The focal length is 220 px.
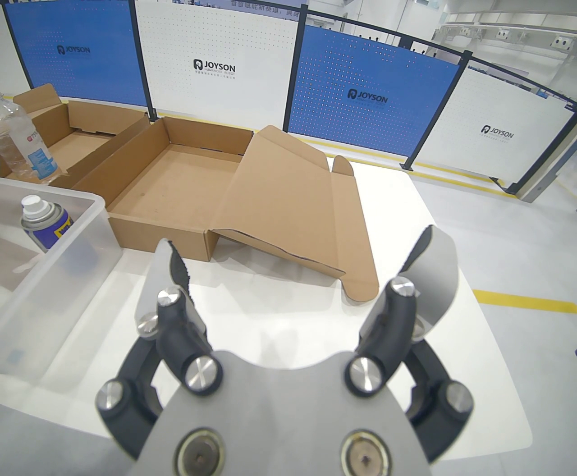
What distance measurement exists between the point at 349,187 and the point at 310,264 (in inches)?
11.15

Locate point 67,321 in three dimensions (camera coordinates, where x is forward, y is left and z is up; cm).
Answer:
(22.0, 24.2, -10.2)

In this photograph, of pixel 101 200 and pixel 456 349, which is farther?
pixel 456 349

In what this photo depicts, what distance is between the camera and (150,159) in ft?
1.493

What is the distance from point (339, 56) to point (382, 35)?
1.347 ft

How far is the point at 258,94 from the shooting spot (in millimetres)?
2150

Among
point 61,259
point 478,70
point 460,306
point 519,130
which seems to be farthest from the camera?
point 519,130

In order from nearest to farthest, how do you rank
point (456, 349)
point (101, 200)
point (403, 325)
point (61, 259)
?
point (403, 325) < point (61, 259) < point (101, 200) < point (456, 349)

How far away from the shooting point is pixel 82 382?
0.657ft

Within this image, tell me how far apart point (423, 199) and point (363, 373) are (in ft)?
7.854

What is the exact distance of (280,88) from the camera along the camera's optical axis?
6.865ft

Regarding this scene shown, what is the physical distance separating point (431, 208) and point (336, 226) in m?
1.996

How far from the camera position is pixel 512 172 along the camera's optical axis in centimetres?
236.5

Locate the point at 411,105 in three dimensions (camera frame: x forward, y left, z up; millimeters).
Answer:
(2063, -1233, 1222)

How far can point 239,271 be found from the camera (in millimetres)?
318

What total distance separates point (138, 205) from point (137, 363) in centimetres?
37.6

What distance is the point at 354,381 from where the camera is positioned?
0.178ft

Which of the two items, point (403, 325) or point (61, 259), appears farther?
point (61, 259)

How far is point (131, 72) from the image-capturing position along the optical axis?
81.53 inches

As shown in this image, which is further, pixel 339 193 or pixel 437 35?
pixel 437 35

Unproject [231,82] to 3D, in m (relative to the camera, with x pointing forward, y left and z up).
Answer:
(2.087, 0.550, 1.460)

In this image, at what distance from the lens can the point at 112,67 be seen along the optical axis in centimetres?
203.9

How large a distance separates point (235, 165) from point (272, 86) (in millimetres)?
2031
